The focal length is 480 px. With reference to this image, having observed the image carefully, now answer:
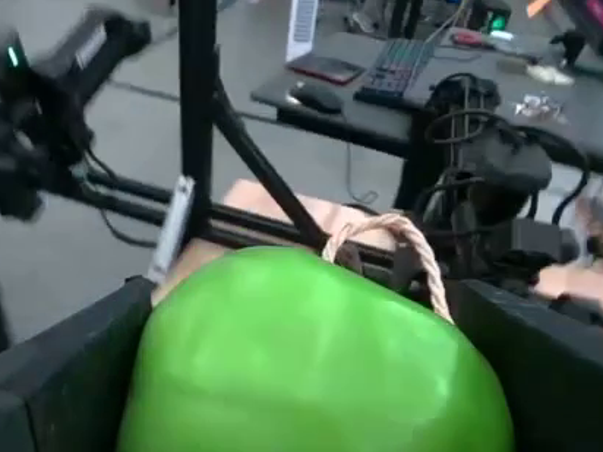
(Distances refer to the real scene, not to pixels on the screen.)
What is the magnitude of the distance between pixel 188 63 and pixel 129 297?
51.7cm

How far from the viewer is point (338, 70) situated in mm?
1150

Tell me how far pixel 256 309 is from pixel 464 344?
39 mm

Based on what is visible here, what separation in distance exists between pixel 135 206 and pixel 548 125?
0.748 metres

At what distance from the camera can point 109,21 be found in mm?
761

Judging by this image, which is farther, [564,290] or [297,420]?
[564,290]

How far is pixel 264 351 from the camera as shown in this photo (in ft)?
0.251

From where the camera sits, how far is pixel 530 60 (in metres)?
1.170

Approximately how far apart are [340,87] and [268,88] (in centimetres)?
16.8

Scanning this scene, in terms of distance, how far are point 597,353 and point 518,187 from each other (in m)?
0.411

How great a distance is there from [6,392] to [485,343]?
0.086 meters

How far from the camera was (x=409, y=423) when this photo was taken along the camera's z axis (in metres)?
0.075

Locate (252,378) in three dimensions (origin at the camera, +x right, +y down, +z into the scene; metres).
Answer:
(-0.008, 0.024, 0.074)

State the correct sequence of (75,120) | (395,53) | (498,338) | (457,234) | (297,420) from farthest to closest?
(395,53) → (75,120) → (457,234) → (498,338) → (297,420)

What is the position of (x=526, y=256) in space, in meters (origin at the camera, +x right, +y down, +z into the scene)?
(0.193, 0.026, 0.424)

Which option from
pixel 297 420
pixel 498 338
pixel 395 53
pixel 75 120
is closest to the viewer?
pixel 297 420

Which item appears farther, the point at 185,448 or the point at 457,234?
the point at 457,234

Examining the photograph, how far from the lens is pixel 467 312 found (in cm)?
10.6

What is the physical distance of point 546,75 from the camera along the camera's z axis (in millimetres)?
1111

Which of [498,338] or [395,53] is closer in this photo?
[498,338]

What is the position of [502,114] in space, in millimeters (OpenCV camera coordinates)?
(374, -208, 906)

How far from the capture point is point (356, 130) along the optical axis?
97.2cm

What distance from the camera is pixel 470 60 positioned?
1138mm
